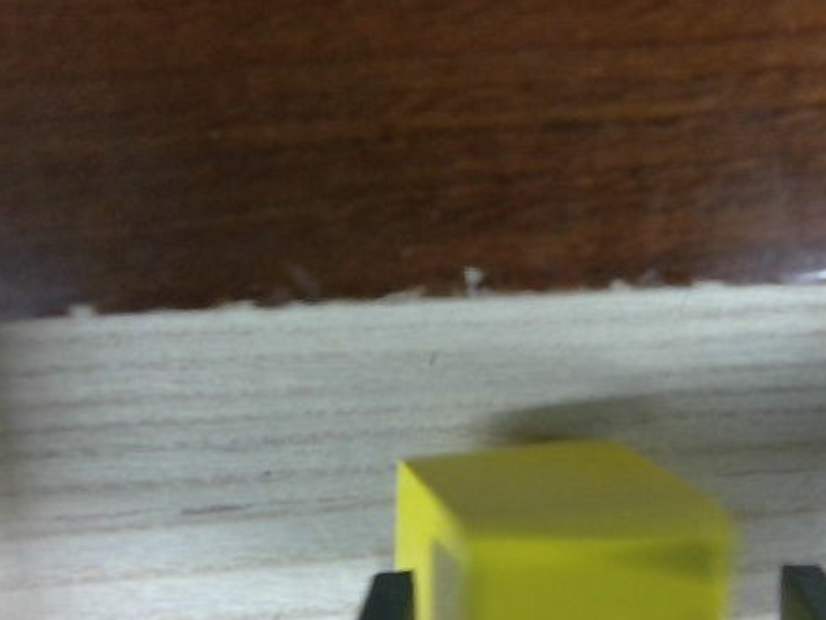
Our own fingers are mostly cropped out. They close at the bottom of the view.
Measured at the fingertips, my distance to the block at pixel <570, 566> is 0.03 m.
